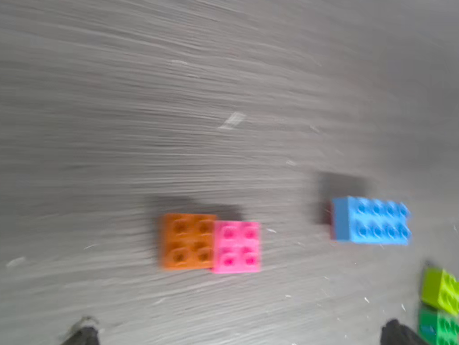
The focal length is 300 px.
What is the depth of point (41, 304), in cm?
16.3
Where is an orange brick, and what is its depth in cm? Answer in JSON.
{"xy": [186, 230], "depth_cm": 18.7}
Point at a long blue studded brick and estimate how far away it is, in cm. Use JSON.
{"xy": [368, 221], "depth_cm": 23.1}
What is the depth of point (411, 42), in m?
0.37
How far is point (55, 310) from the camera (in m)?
0.17
